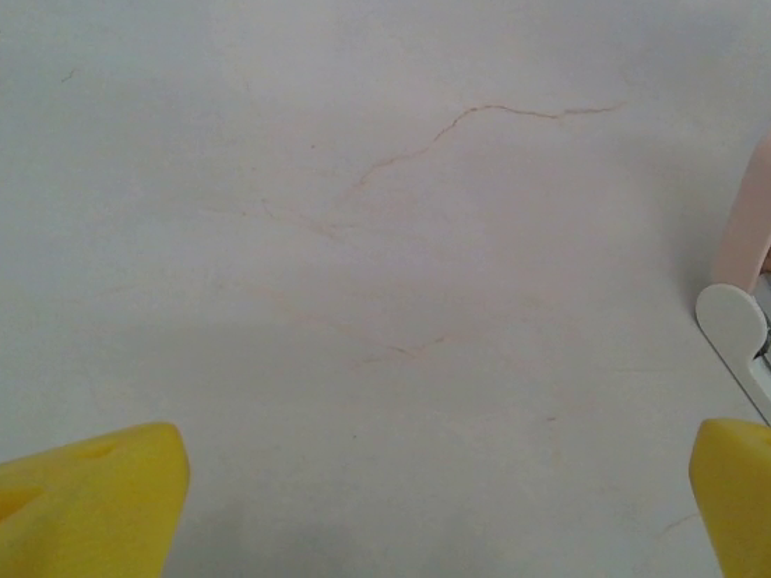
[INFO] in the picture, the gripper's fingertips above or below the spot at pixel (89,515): Above.
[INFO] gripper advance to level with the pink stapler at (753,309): 84 millimeters.
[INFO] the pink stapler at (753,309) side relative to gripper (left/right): Right.
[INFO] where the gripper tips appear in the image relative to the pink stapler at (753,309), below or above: Below.
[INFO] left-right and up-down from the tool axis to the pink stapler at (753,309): Right: 104 millimeters; down: 25 millimeters.
